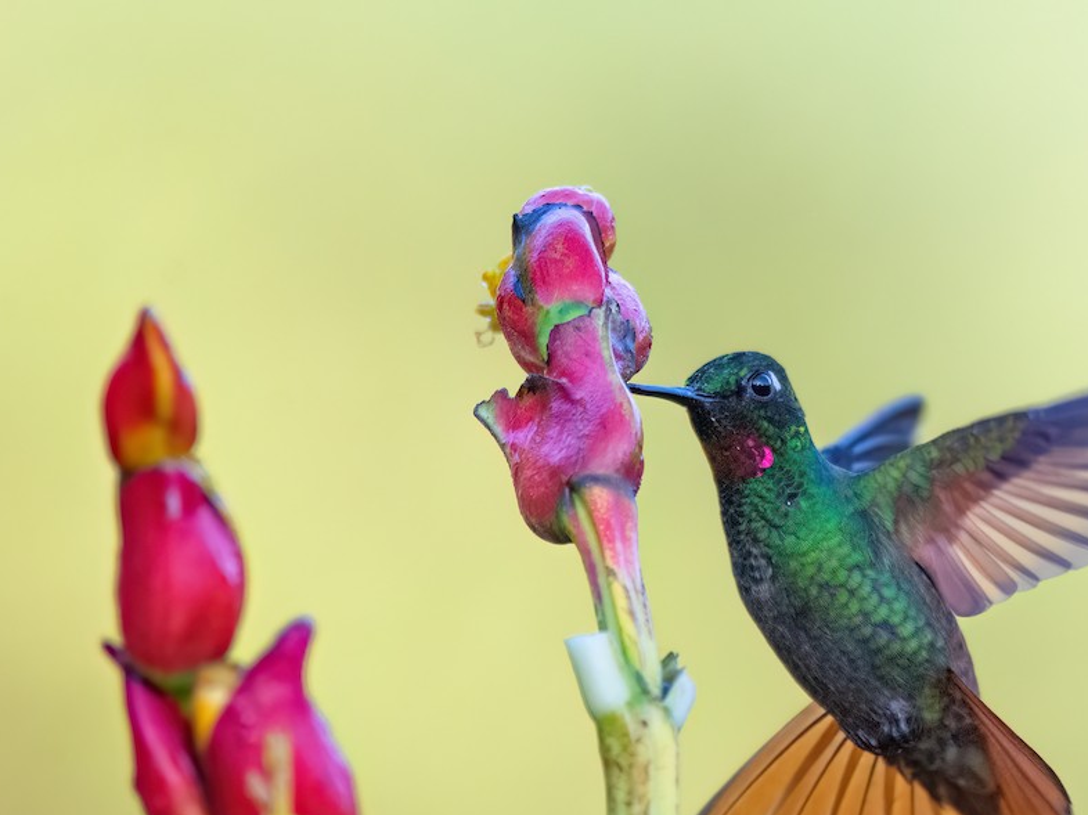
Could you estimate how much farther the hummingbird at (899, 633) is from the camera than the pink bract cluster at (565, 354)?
8.5 cm, approximately.
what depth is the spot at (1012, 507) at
The spot at (1012, 507) sits about 32.5 cm away.
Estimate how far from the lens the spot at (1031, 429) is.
I'd estimate 31.9 cm.
